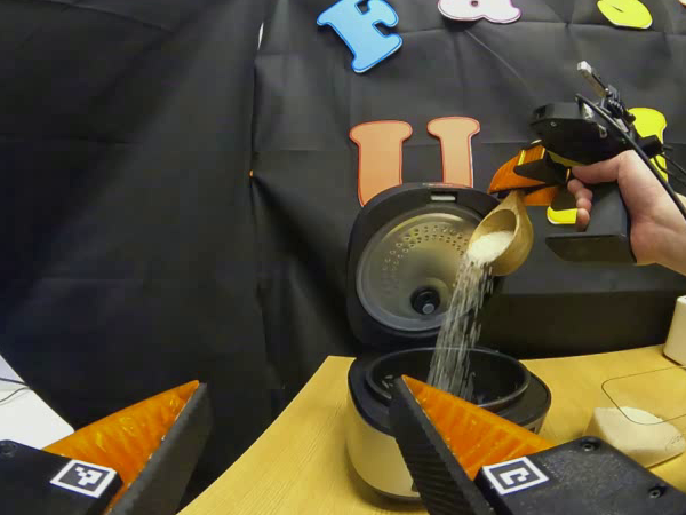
Input: Length of the straight line joining the point at (248,330) and the point at (492,58)? (in millimeters) Just the number.
Output: 1005
Input: How far are the open rice cooker seen at (381,437) and the point at (433,28) from each other? (in millimeters) Just the number.
Output: 1009
Input: What depth would a depth sensor at the camera report for the open rice cooker seen at (381,437)? (in millimeters) Just the number.
Output: 306
Input: Could you estimate how far the point at (492,58) is from the camera? (in millimeters) Just the number.
Output: 707
Input: At what distance from the camera does the point at (479,148) appear? (in millimeters) Just the number.
Output: 754
Input: Say which is nearer to the lens: the point at (303,294) or the point at (532,293).
Output: point at (532,293)
Input: In this photo, does the point at (207,163) lie less than 400 millimetres from the point the shot was taken from? Yes or no?
Output: No
